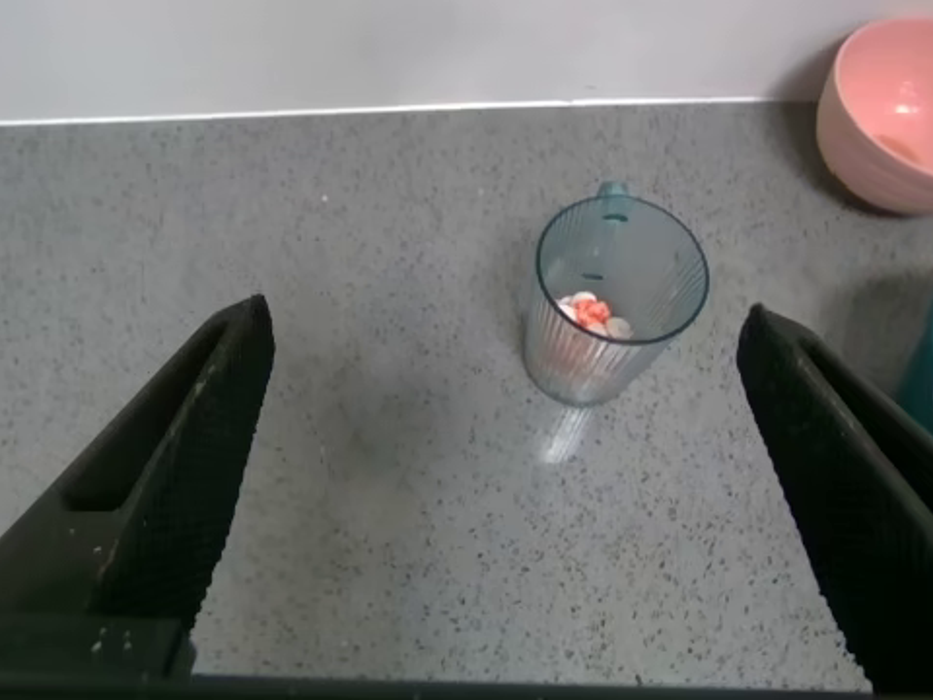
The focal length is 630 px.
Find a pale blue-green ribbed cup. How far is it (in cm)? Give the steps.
Location: (619, 251)
Edge pixels: (527, 365), (674, 218)
Size in the image = sqrt((674 - 527)^2 + (365 - 218)^2) = 208 px
True size: about 11.4 cm
Depth = focal length * true size / size in the image = 630 * 11.4 / 208 = 34.5 cm
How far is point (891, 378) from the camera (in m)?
0.399
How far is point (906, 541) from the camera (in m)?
0.075
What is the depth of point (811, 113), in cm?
49.3
